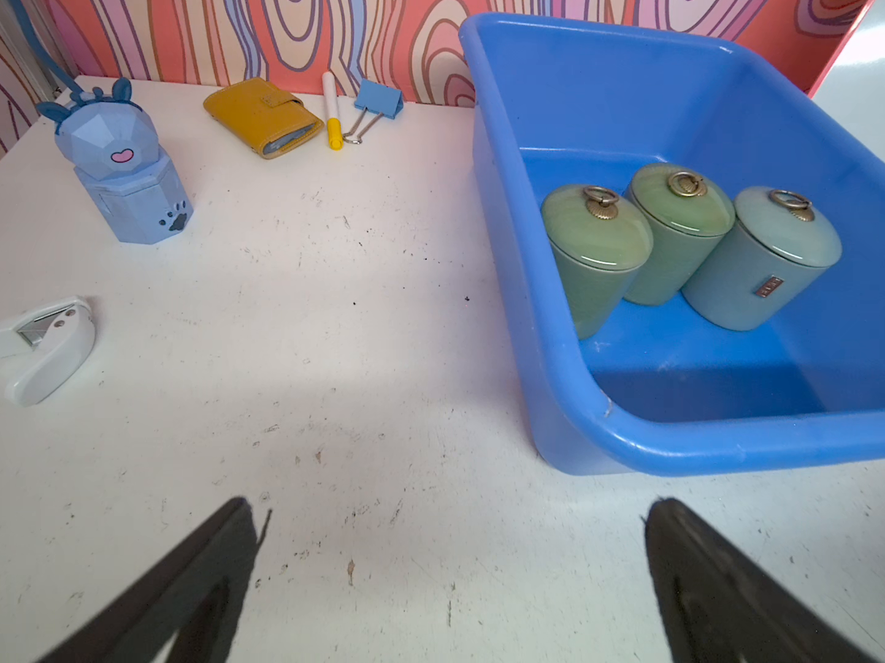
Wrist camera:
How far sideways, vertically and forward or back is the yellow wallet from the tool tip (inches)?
7.7 to the left, 1.9 up, 15.6 forward

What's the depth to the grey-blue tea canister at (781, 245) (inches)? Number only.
11.6

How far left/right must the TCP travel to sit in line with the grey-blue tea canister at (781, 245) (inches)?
9.3 to the right

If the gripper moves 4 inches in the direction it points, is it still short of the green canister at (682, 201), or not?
yes

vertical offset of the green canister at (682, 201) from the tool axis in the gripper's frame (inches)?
0.2 up

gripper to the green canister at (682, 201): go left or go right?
right

